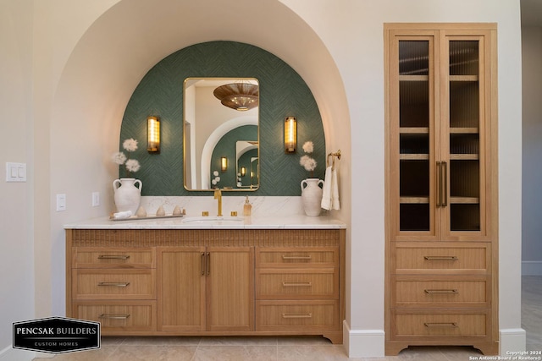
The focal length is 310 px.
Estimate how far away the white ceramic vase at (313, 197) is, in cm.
275.6
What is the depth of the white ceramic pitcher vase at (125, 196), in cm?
271.7
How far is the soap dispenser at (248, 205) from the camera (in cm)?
286.5
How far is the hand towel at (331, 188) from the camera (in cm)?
250.0
